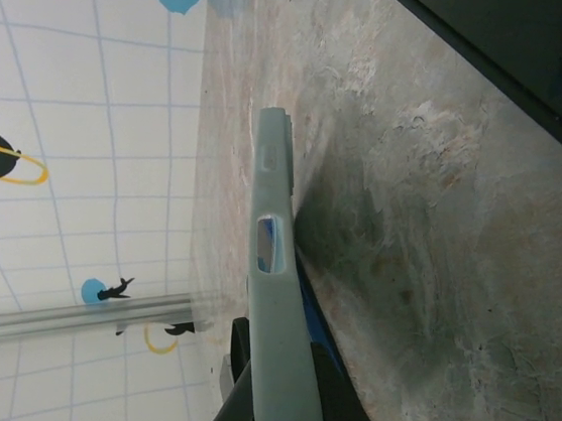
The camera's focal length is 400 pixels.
Q1. How far away from the viewer does the surface at column 436, row 283 sit? Report lengths in cm. No need to be exact.
A1. 11 cm

Q2. What's the distance from my viewpoint to the surface at column 169, row 399? Report lengths in cm. No need to be exact.
A2. 64 cm

Q3. If you measured straight from the surface at column 169, row 399 to the pale blue phone case at column 274, row 283 with a ruler, what would you get? Report lengths in cm. No need to be exact.
A3. 66 cm

Q4. Range to the surface at column 234, row 370? Report lengths in cm. No need to be exact.
A4. 32 cm

Q5. What is the depth separation between the surface at column 503, row 419 and the surface at column 314, row 237, the farther of the two? Report lengths in cm. No need to be exact.
A5. 9 cm

Q6. Of the surface at column 375, row 242 and the surface at column 490, row 313, which has the smaller depth?
A6. The surface at column 490, row 313

Q7. Estimate the camera's range to the pale blue phone case at column 274, row 283. Report lengths in cm. No need to be exact.
A7. 8 cm

Q8. Straight-line distance, the surface at column 375, row 242 to the surface at column 314, row 237? Report lengths in cm. No need to be exact.
A8. 5 cm

